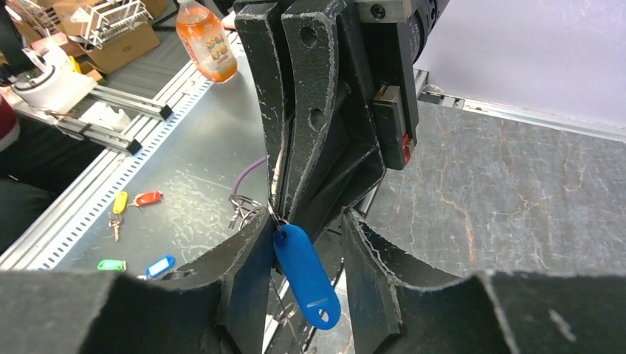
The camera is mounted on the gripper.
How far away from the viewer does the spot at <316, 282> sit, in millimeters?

about 142 mm

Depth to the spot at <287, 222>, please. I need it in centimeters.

about 15 cm

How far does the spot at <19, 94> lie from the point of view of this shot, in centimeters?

about 70 cm

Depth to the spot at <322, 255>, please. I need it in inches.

about 19 in

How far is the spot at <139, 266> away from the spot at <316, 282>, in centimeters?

about 50 cm

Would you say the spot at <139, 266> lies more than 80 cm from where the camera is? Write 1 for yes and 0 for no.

0

